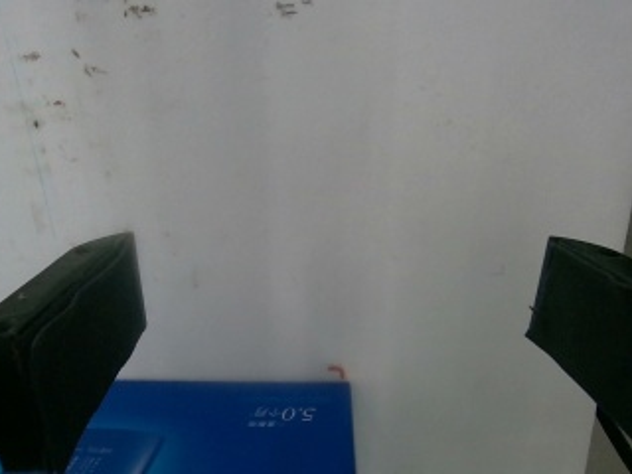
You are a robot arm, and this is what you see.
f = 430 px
Q: Less than 4 in between the lens and point (435,330)?
A: No.
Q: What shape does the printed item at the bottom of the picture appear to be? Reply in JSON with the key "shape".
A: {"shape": "rectangular"}
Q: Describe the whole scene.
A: The view looks onto a mostly bare white surface with dark smudges near the upper left. Dark gripper fingers come in from the left and right sides. A blue item with pale printing is partly in view along the bottom, with a small reddish mark by its corner.
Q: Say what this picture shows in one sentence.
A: A gripper's two dark fingers are held over a white surface, with part of a blue item with white print at the bottom edge.
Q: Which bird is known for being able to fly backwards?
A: The hummingbird can fly backwards.
Q: How far are the box located at (218,423) and point (216,362) from each other, in inches?
A: About 1.5 in.
